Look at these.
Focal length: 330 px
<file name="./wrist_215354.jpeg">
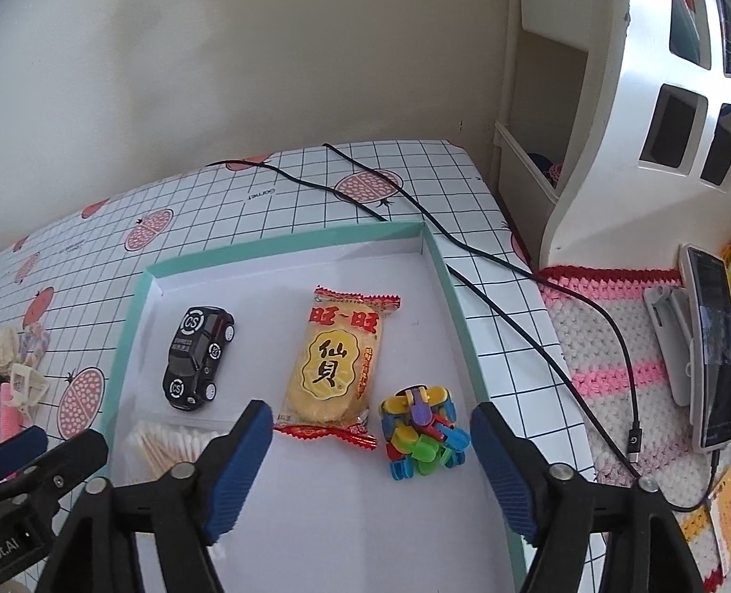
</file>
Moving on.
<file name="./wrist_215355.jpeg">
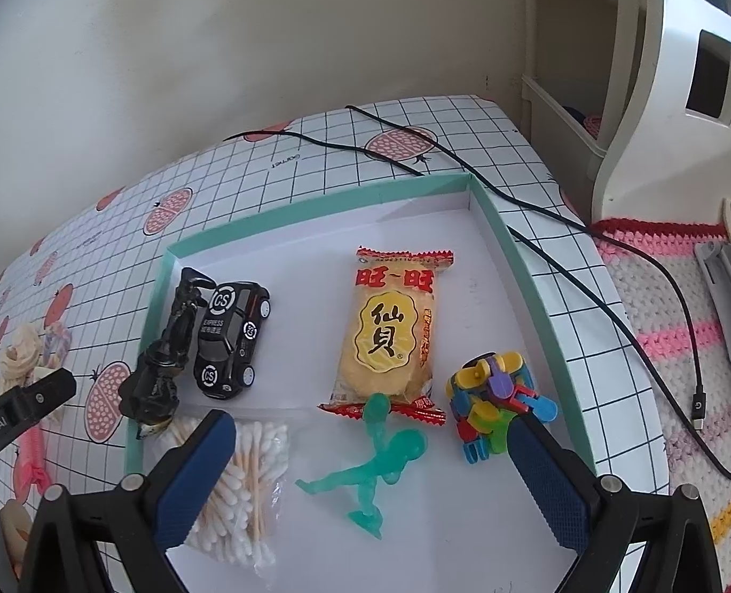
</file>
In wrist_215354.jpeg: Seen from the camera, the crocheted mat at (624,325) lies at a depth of 20.9 cm.
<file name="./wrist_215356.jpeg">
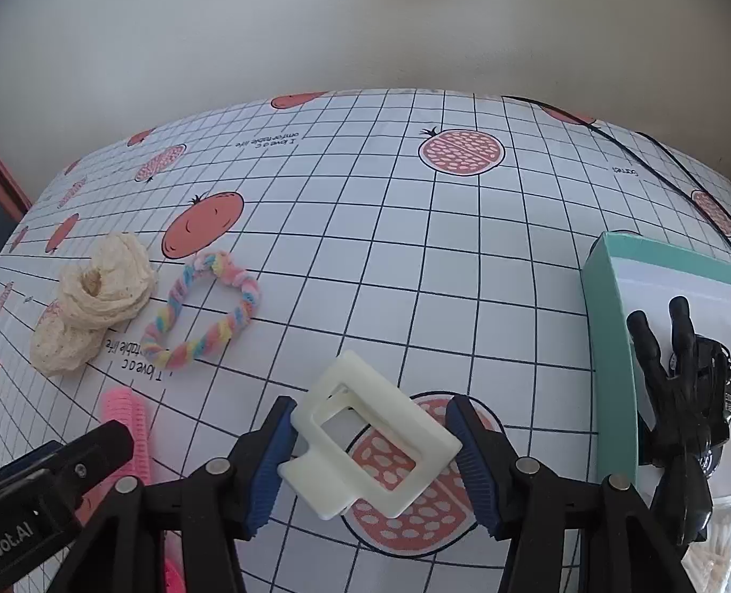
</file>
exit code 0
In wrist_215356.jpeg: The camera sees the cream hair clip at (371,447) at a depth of 12.0 cm.
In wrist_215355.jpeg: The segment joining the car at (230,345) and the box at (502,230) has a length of 16.4 cm.
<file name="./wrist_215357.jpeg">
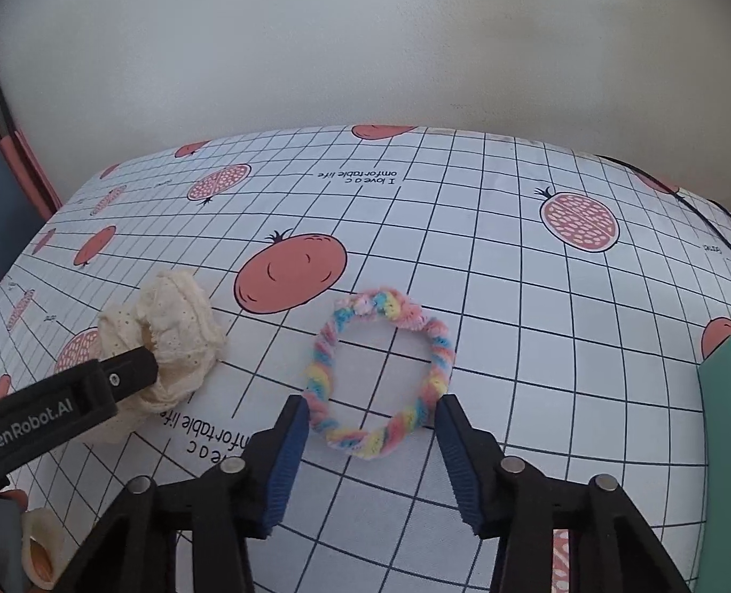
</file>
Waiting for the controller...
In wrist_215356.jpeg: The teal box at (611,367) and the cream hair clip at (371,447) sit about 10.5 cm from each other.
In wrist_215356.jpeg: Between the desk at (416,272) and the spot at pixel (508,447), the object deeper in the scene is the desk at (416,272).
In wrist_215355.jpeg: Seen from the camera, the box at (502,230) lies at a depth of 17.3 cm.
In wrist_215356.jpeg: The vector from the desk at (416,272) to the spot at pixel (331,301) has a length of 4.5 cm.
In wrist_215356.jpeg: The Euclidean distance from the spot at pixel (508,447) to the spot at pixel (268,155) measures 26.7 cm.
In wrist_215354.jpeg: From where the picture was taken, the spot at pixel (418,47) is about 34.9 cm away.
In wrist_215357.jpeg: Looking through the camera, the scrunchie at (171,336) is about 13.6 cm away.
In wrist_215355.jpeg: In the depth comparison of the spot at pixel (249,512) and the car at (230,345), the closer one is the spot at pixel (249,512).
